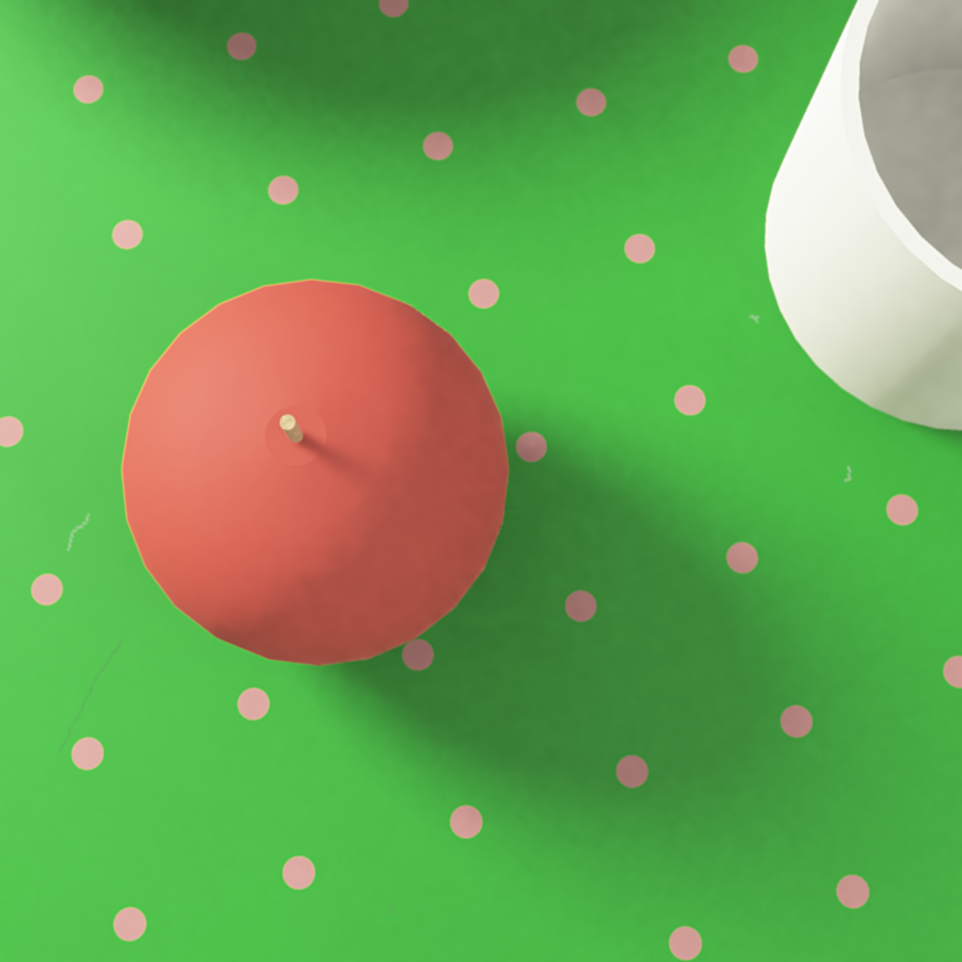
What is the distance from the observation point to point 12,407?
1.096ft

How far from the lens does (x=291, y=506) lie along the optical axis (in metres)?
0.264

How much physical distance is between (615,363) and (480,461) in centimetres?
6.6

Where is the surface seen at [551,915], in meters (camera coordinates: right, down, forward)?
(0.014, 0.086, 0.314)

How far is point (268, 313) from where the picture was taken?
0.276 metres

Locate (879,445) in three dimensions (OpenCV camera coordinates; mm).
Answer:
(83, -7, 330)

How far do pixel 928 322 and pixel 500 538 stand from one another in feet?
0.323

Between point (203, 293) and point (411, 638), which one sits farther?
point (203, 293)

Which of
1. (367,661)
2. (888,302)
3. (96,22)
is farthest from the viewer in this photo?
(96,22)

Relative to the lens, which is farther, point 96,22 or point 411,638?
point 96,22

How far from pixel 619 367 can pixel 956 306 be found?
86 mm

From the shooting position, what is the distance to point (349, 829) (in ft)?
1.041

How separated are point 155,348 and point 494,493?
9.3 cm

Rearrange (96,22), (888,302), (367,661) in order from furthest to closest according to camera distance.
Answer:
(96,22)
(367,661)
(888,302)

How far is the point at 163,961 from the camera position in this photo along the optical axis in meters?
0.313

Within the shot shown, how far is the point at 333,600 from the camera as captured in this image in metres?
0.270

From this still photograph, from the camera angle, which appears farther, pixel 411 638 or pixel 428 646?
pixel 428 646

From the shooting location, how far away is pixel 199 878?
316 millimetres

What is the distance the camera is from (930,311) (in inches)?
10.73

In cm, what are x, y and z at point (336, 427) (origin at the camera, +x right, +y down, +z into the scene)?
(-2.4, -0.9, 26.5)

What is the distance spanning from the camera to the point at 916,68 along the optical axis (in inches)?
13.35

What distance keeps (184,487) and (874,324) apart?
130mm

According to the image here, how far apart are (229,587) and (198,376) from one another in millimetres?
37
